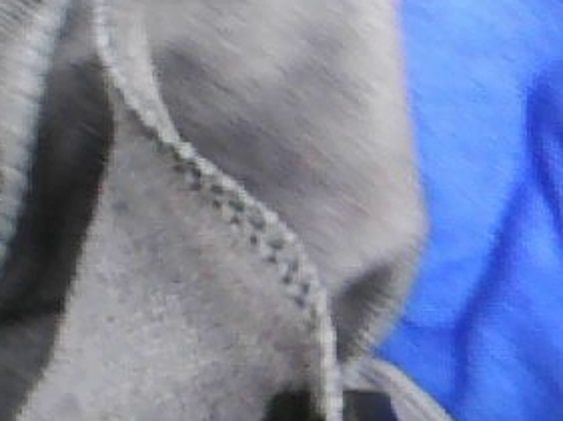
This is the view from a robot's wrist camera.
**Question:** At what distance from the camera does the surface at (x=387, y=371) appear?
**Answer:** 0.185 m

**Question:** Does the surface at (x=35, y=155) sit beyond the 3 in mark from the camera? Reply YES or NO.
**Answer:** YES

